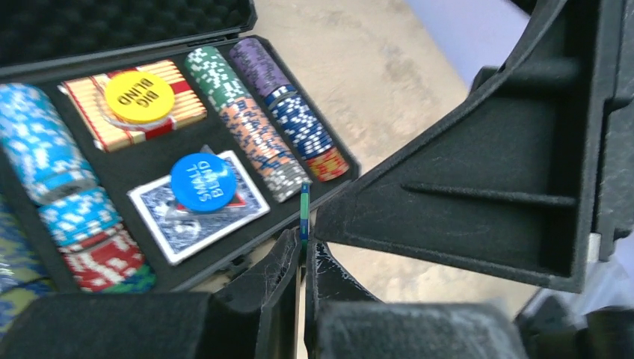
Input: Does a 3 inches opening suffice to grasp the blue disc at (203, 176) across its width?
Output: Yes.
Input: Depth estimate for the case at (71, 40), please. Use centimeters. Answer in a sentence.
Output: The range from the camera to the case at (71, 40) is 27.8 centimeters.
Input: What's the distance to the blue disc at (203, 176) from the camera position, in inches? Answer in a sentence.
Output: In this image, the depth of the blue disc at (203, 176) is roughly 9.9 inches.
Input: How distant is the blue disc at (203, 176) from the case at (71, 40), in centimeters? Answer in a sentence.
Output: Taking depth into account, the case at (71, 40) and the blue disc at (203, 176) are 17.5 centimeters apart.
